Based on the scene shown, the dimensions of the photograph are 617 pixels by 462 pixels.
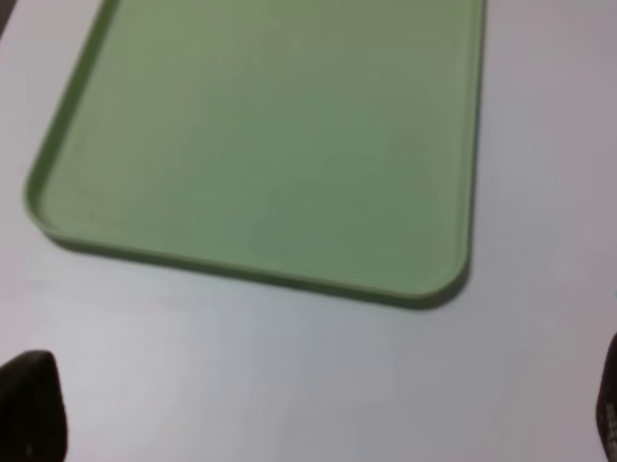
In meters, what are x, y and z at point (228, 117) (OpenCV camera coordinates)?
(-0.053, -0.075, 0.429)

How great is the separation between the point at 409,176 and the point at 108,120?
198mm

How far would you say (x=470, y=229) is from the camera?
1.305ft

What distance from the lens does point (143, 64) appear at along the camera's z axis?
1.470 ft

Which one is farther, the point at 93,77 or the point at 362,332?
the point at 93,77

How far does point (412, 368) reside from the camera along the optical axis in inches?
14.02

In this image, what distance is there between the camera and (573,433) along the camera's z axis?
34.3 centimetres

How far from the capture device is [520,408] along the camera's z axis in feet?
1.14

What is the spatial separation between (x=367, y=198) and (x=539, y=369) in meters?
0.14

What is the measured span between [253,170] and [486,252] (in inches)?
5.92

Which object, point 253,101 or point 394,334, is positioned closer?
point 394,334

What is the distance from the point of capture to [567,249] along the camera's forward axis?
1.291 ft

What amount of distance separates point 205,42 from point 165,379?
9.44 inches

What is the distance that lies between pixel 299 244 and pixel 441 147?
11.6cm

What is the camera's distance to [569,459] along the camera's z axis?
13.26 inches

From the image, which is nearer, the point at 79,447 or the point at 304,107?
the point at 79,447

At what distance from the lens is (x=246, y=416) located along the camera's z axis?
1.118 feet

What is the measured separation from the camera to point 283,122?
1.405 ft

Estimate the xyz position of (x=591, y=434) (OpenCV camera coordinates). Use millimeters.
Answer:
(146, 105, 343)

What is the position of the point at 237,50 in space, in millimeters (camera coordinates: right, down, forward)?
(-50, -126, 457)

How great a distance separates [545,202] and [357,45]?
16.8 cm
